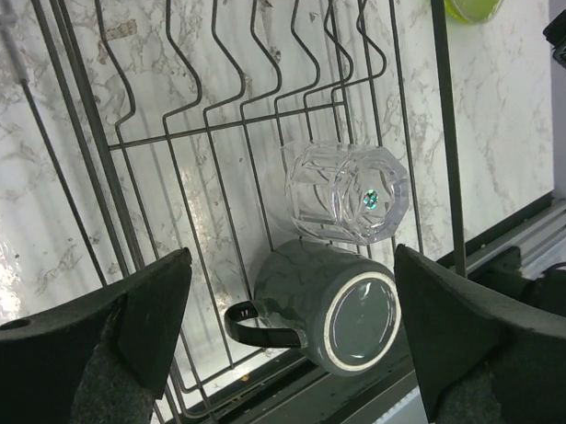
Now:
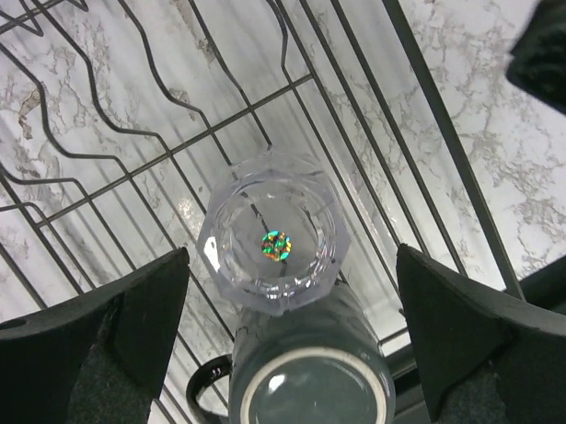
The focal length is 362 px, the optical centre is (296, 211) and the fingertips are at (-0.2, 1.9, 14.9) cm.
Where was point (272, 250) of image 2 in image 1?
[369, 201]
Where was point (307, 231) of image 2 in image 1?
[387, 191]
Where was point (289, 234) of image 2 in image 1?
[377, 192]
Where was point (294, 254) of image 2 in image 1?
[378, 205]
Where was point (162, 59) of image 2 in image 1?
[241, 47]
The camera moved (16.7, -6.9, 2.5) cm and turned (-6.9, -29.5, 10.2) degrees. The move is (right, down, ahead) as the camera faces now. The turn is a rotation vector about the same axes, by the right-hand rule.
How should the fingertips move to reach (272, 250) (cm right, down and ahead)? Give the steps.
Match in image 1: (369, 201)
Lens distortion: small
With the camera's turn undone = (369, 201) rotated by (6.9, 29.5, -10.2) degrees = (603, 109)
Parallax in x = 603 − 272 = 331 px
Pixels from centre = 603 − 296 = 307 px
Depth = (focal length × move right − pixels from centre × move ahead) / parallax = (362 × 16.7 − 307 × 2.5) / 331 = (6045.4 − 767.5) / 331 = 5277.9 / 331 = 15.9 cm
Right of the camera = (x − centre x) × depth / focal length = (272 − 296) × 15.9 / 362 = -1.1 cm
Down from the camera = (y − centre y) × depth / focal length = (250 − 211) × 15.9 / 362 = 1.7 cm
From the fingertips = (right, down, depth) − fingertips = (-1.1, 1.7, 15.9) − (-0.2, 1.9, 14.9) = (-0.9, -0.2, 1.0) cm
Between the fingers? maybe
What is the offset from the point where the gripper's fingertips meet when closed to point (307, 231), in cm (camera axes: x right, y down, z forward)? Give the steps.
Match in image 1: (387, 191)
Lens distortion: small
With the camera's turn undone = (387, 191) rotated by (6.9, 29.5, -10.2) degrees = (632, 89)
Parallax in x = 632 − 307 = 325 px
Pixels from centre = 632 − 296 = 336 px
Depth = (focal length × move right − pixels from centre × move ahead) / parallax = (362 × 16.7 − 336 × 2.5) / 325 = (6045.4 − 840) / 325 = 5205.4 / 325 = 16.0 cm
Right of the camera = (x − centre x) × depth / focal length = (307 − 296) × 16.0 / 362 = 0.5 cm
Down from the camera = (y − centre y) × depth / focal length = (231 − 211) × 16.0 / 362 = 0.9 cm
From the fingertips = (right, down, depth) − fingertips = (0.5, 0.9, 16.0) − (-0.2, 1.9, 14.9) = (0.7, -1.0, 1.1) cm
Between the fingers? maybe
